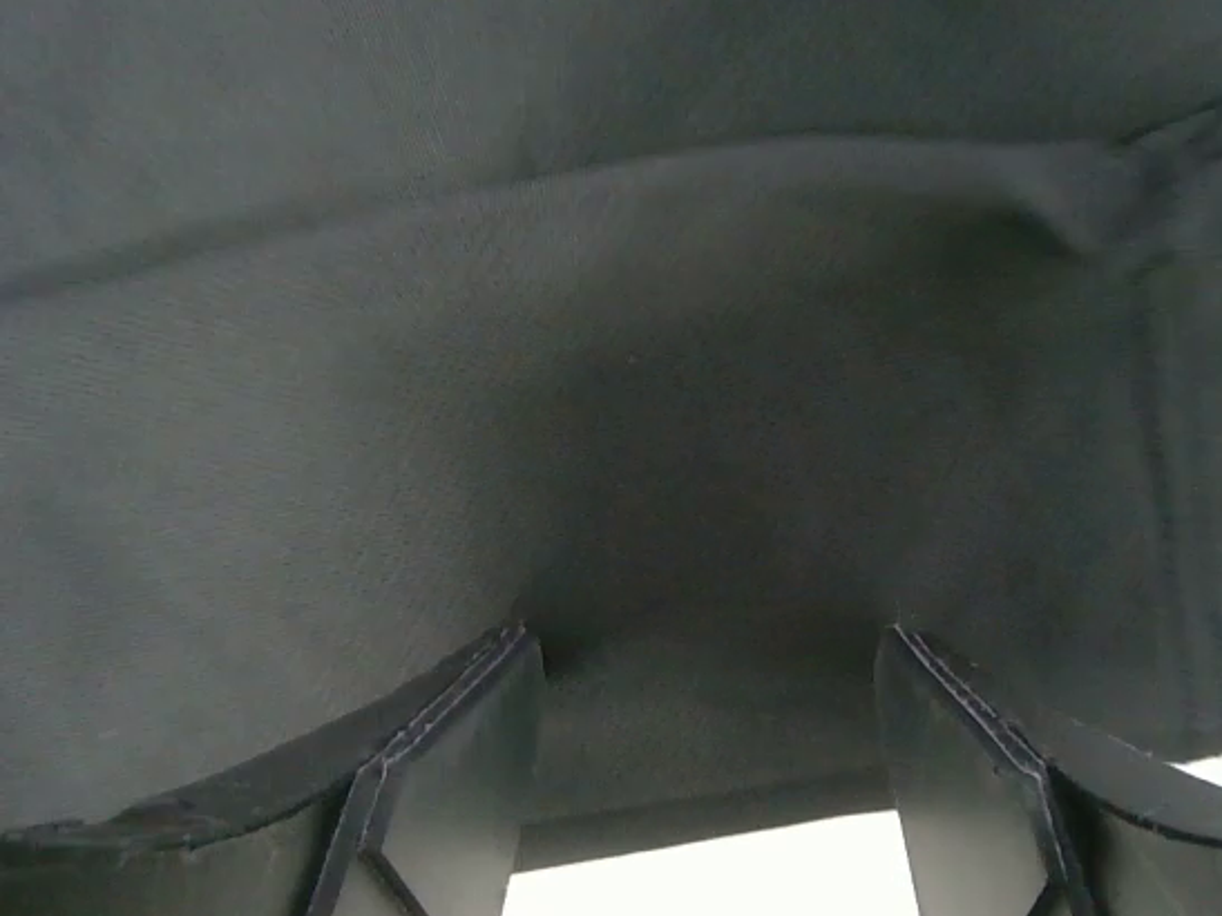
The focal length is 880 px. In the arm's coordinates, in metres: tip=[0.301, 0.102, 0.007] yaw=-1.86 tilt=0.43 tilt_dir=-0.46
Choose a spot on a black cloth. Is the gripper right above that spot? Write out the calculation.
Black cloth: pixel (707, 338)
Going straight down, the gripper lands at: (692, 629)
Gap right in the image ≈ 0.003 m
Gap up in the image ≈ 0.050 m
Image right, in the arm's axes = (cos(yaw), sin(yaw)) = (cos(-1.86), sin(-1.86)) = (-0.285, -0.958)
Image up, in the arm's axes = (-sin(yaw), cos(yaw)) = (0.958, -0.285)
Move = gap right × image right + gap up × image up = 0.003 × (-0.285, -0.958) + 0.050 × (0.958, -0.285) = (0.047, -0.017) m
Goal = tip + move = (0.301, 0.102) + (0.047, -0.017) = (0.348, 0.085) m
Length of the move = √(0.047² + (-0.017)²) = 0.050 m
Lined up (within 0.02 m)? 0.050 ≥ 0.02, so no
